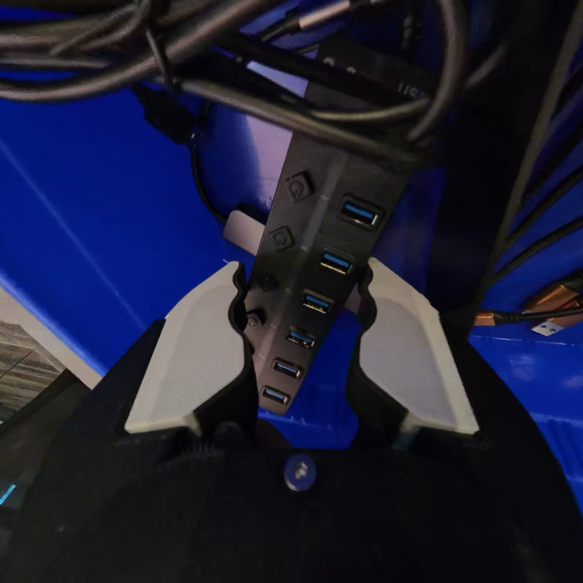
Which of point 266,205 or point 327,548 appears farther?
point 266,205

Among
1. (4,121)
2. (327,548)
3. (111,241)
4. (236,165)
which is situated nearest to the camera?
(327,548)

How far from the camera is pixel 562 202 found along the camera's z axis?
0.369ft

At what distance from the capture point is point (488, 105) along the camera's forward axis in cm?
6.2

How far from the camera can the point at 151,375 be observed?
0.073m

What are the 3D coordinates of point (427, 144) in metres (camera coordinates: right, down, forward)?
(0.036, -0.039, 0.068)

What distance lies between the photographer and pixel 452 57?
5.2 centimetres

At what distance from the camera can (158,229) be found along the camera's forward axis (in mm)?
139

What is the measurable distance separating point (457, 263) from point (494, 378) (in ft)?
0.131

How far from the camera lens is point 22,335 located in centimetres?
238.2

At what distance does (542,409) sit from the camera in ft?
0.478

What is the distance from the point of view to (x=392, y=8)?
0.082 m

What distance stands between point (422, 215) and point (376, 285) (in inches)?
2.31

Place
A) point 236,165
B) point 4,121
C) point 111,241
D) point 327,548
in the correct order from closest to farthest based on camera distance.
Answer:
1. point 327,548
2. point 4,121
3. point 111,241
4. point 236,165

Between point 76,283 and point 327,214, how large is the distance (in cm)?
10.4

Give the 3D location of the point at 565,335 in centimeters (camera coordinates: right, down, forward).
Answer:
(16.9, 2.6, 16.0)

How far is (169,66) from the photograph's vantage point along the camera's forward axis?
0.061m

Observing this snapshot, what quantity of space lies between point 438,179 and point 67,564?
0.521ft

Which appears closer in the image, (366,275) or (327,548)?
(327,548)

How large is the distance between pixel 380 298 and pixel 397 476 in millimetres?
59

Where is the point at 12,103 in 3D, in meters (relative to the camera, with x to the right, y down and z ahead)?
(-0.087, -0.059, 0.086)

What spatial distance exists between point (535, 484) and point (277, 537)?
0.049 metres

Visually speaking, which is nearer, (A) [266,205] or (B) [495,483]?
(B) [495,483]
